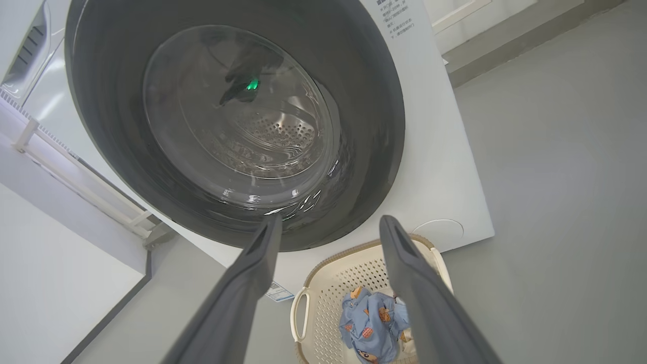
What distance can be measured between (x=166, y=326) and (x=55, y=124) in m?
0.93

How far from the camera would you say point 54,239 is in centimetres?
124.5

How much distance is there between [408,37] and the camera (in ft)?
0.98

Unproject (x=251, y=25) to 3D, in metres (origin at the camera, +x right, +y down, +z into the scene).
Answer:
(-0.081, -0.203, 0.281)

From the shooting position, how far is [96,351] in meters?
1.27

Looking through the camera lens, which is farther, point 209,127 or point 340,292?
point 340,292

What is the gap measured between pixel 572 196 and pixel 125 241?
2.17 m

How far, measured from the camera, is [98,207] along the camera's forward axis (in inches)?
63.92

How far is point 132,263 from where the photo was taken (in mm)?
1504

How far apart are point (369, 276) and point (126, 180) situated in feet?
1.69

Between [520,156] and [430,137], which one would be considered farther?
[520,156]

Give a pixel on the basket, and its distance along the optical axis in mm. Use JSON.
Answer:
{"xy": [328, 268], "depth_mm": 568}

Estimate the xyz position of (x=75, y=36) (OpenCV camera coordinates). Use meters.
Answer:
(-0.299, -0.202, 0.283)

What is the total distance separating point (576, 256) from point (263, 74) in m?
0.61

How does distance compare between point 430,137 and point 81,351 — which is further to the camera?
point 81,351

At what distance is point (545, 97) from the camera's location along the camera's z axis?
725mm

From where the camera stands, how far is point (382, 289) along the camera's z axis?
58.9 cm

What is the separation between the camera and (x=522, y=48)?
3.072 ft
